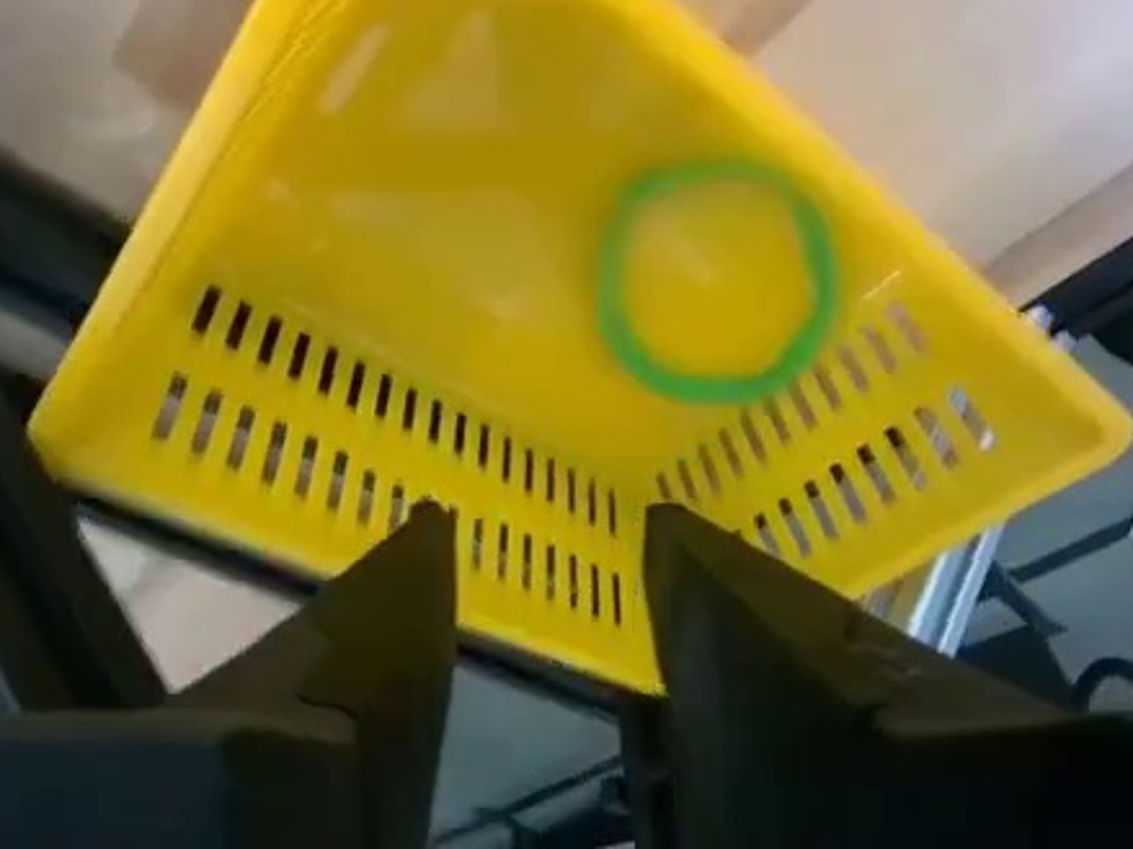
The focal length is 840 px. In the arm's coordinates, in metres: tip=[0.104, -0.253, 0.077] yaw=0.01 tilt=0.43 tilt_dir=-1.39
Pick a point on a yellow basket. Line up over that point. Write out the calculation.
Yellow basket: at (421, 285)
Going straight down, the gripper lands at: (495, 198)
Gap right in the image ≈ -0.016 m
Gap up in the image ≈ -0.021 m
Image right, in the arm's axes = (cos(yaw), sin(yaw)) = (cos(0.01), sin(0.01)) = (1.000, 0.010)
Image up, in the arm's axes = (-sin(yaw), cos(yaw)) = (-0.010, 1.000)
Move = gap right × image right + gap up × image up = -0.016 × (1.000, 0.010) + (-0.021) × (-0.010, 1.000) = (-0.016, -0.021) m
New position = tip + move = (0.104, -0.253) + (-0.016, -0.021) = (0.088, -0.274) m
Length of the move = √((-0.016)² + (-0.021)²) = 0.026 m
Lined up to begin with (within 0.02 m)? 0.026 ≥ 0.02, so no
